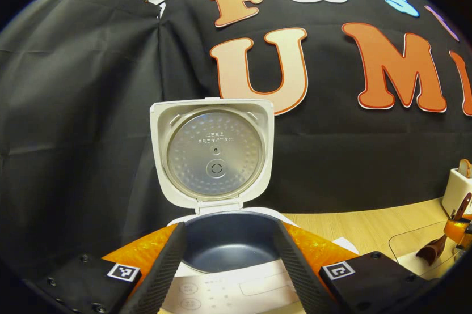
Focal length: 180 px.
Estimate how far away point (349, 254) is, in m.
0.073
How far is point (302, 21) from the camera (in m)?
0.383
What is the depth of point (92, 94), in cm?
46.6
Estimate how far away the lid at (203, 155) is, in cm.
35.2
